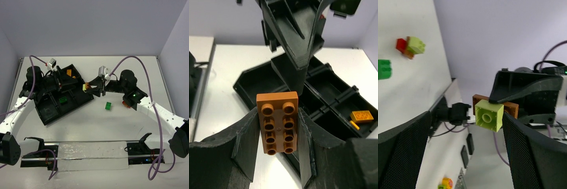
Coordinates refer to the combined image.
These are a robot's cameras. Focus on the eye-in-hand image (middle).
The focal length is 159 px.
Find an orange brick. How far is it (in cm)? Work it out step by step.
Location: (362, 115)
Opposite edges: (351, 117), (372, 116)
Size in the image = √((372 - 351)² + (117 - 116)²) = 21 px
True size ≈ 7.0 cm
Depth = focal length × true size / size in the image = 159 × 7.0 / 21 = 53.0 cm
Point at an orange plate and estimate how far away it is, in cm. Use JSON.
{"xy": [277, 134], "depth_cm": 14.2}
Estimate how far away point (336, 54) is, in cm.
73.2
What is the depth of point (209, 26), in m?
0.652
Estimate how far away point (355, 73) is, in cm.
66.6
